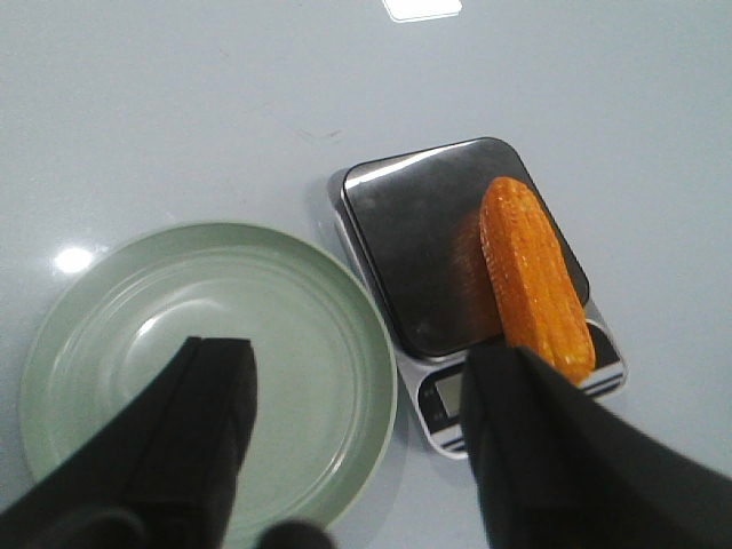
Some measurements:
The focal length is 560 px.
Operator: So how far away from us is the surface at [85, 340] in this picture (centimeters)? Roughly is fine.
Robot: Looks like 31 centimeters.
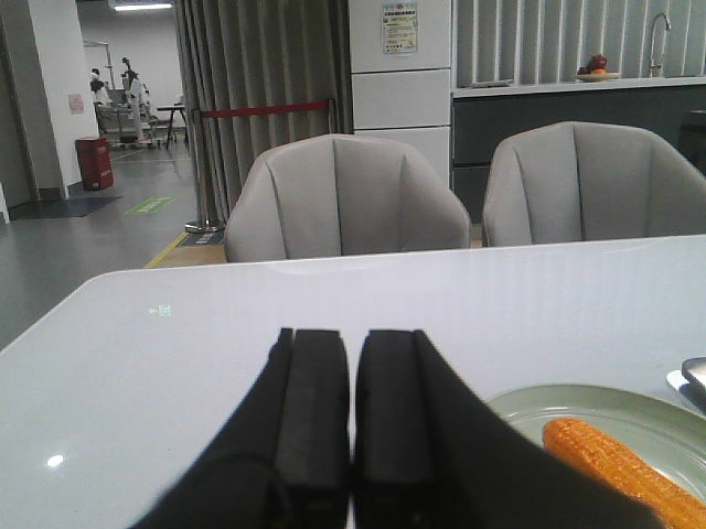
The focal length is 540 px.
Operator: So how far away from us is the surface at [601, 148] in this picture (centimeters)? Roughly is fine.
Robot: Looks like 117 centimeters.
